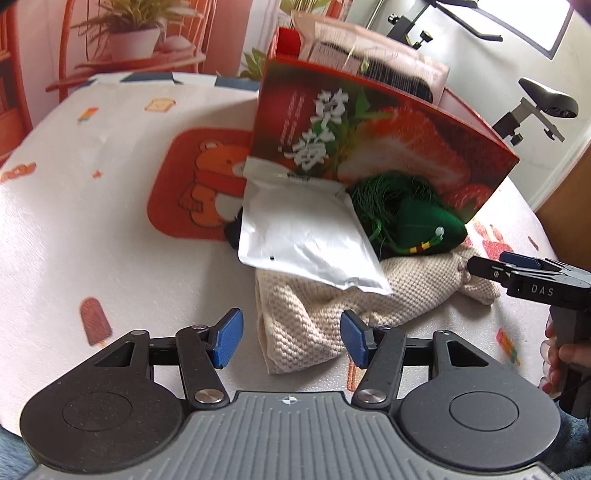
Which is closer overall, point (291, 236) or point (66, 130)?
point (291, 236)

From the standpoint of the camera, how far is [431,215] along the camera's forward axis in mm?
231

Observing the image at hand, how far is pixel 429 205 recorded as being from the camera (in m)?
0.24

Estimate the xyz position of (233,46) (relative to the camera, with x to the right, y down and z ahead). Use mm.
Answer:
(-170, -611, 656)

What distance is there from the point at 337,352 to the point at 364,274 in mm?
58

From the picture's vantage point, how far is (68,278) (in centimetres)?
16.4

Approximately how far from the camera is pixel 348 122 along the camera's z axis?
0.23 m

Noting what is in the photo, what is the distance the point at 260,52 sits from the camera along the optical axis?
715mm

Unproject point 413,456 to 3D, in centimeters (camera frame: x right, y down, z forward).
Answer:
(2.4, 4.1, 3.9)

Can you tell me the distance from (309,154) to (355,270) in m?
0.13

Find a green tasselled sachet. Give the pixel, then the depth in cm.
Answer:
(414, 218), 23.8 cm

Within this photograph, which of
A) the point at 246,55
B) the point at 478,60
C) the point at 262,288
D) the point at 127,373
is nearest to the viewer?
the point at 127,373

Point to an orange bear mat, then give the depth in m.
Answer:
(200, 185), 0.255 m

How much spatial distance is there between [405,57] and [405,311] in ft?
1.23

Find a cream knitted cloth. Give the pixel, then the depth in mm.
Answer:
(314, 307), 177 mm

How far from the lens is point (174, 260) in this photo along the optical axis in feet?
0.66

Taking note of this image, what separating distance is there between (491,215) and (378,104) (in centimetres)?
32.8

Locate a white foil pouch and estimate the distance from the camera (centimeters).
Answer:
[307, 236], 20.4 centimeters

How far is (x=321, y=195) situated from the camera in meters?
0.25

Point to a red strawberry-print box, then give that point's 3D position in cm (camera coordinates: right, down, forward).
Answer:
[369,137], at (7.5, -10.6, 23.8)

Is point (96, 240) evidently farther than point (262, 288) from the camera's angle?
Yes

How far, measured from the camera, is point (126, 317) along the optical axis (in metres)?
0.17
